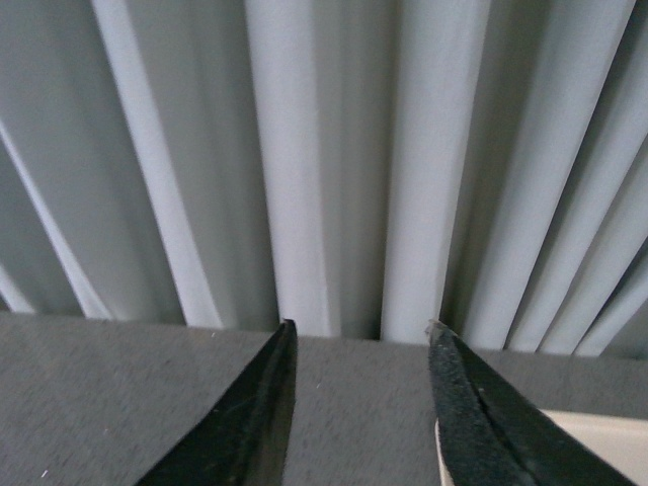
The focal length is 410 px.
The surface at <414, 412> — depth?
about 42.2 centimetres
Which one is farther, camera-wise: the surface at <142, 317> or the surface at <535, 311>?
the surface at <142, 317>
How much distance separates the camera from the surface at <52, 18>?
about 35.2 centimetres
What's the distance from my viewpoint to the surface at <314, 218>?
about 41.0 centimetres
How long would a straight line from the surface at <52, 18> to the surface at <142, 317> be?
about 36.1 centimetres
